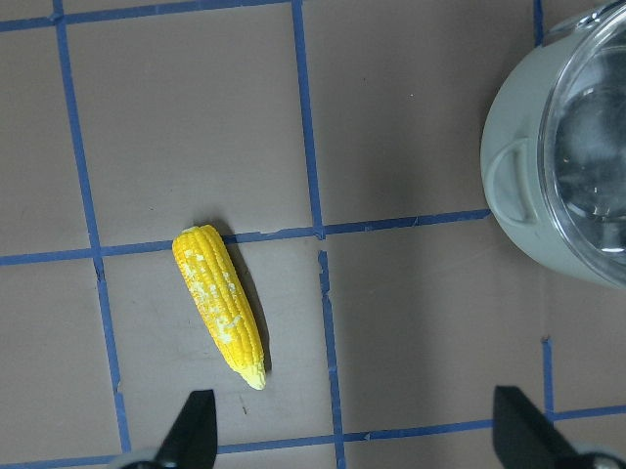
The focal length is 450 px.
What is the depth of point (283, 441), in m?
0.518
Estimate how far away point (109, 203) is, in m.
0.484
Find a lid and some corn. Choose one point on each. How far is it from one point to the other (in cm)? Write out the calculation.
Lid: at (583, 127), depth ≈ 43.0 cm
Corn: at (201, 254), depth ≈ 44.4 cm
Gap in the image plane ≈ 38.6 cm
Depth gap = 44.4 - 43.0 = 1.4 cm
Total distance = √(gap in the image plane² + depth gap²) = √(38.6² + 1.4²) = 38.6 cm
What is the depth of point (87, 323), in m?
0.499
